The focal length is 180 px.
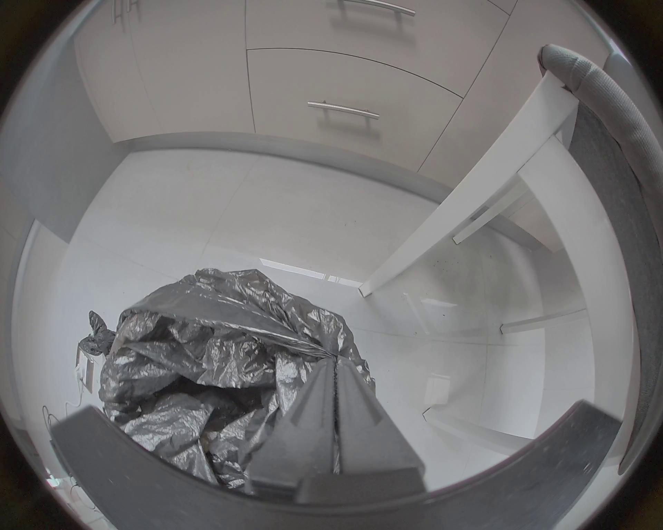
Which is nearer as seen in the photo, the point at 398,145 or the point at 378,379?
the point at 378,379

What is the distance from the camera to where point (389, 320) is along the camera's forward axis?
1.258 ft

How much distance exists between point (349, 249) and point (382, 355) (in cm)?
25.5

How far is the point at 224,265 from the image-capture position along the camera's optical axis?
0.372m

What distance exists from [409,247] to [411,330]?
263mm

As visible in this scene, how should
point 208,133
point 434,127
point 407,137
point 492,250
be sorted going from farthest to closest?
point 492,250
point 208,133
point 407,137
point 434,127

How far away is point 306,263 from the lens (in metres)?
0.406

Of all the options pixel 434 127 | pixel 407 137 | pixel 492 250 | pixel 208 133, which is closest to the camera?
pixel 434 127

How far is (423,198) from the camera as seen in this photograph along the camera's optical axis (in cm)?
55.8

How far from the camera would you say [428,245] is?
0.594ft

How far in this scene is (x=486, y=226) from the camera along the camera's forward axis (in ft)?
1.892

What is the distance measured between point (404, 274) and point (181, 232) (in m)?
0.597

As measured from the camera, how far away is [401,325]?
0.383 meters

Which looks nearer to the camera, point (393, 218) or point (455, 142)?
point (455, 142)

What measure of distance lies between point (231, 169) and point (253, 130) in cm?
15.3

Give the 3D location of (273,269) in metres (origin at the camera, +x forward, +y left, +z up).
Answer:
(0.389, 0.129, -0.010)

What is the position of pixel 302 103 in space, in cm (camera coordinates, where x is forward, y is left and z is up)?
(31.8, 6.5, 36.8)

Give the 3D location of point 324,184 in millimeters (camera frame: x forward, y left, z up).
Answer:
(508, 22, 241)

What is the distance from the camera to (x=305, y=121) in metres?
0.362

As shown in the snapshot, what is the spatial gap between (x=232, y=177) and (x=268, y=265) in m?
0.322

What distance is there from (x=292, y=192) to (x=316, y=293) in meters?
0.292

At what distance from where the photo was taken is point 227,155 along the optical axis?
1.671 feet
